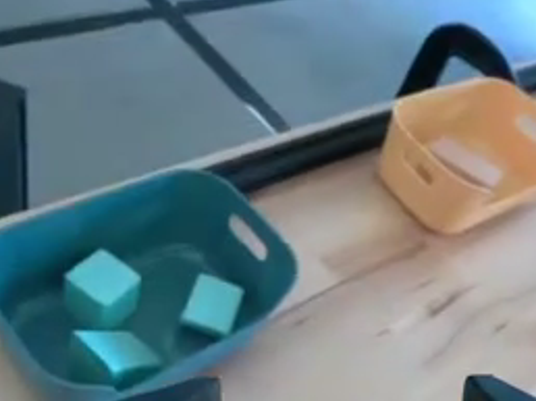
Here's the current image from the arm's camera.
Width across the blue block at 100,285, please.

4 centimetres

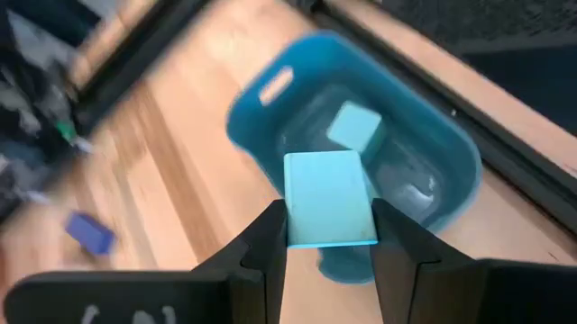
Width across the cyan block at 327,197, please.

3 centimetres

